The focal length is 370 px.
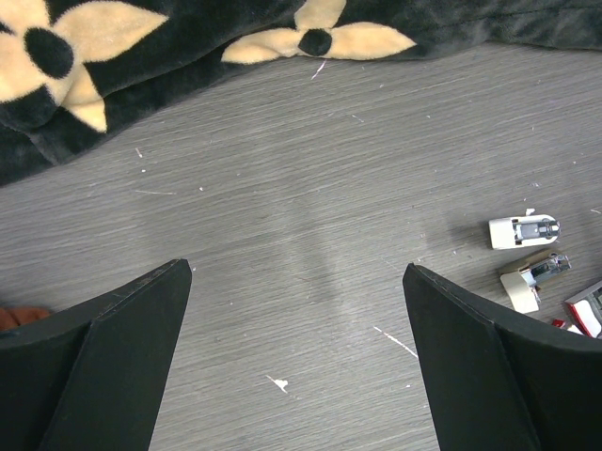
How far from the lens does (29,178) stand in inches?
13.10

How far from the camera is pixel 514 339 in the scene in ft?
0.242

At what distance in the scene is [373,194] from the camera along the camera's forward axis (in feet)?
1.126

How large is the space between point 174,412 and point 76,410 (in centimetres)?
28.1

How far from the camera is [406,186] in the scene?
0.345 metres

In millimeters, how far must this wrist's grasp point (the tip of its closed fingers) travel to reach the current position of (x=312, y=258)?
187

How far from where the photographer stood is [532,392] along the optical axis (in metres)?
0.068

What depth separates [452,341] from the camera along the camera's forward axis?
0.103 m

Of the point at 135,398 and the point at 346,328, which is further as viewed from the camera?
the point at 346,328

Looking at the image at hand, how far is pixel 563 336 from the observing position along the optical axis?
75 millimetres

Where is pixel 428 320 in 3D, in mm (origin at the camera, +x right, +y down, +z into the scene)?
(42, 31, 121)

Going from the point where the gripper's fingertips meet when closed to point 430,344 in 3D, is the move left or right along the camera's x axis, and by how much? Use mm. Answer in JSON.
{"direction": "right", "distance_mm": 44}

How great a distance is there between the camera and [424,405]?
32.6 cm

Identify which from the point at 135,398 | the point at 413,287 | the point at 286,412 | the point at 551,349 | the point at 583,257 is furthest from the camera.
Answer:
the point at 583,257

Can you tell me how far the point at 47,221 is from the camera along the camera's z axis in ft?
1.082

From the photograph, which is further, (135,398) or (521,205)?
(521,205)

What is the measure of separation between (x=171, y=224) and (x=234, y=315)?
10.0 cm

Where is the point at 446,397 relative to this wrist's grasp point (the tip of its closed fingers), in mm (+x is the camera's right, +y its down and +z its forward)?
(44, 33, -43)

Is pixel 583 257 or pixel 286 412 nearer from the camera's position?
pixel 286 412

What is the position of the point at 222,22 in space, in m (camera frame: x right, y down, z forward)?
(-0.058, -0.152, 0.270)

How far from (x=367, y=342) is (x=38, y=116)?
331 mm

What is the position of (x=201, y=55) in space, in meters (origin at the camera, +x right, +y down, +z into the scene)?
(-0.079, -0.135, 0.289)

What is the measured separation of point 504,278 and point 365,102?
0.201 metres

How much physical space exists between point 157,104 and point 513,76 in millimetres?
341

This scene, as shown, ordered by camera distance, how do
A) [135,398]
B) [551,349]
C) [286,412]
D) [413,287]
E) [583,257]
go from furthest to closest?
1. [583,257]
2. [286,412]
3. [413,287]
4. [135,398]
5. [551,349]

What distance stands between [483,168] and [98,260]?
367 mm

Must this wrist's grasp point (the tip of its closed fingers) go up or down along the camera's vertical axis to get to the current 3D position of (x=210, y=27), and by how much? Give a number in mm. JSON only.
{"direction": "up", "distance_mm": 165}
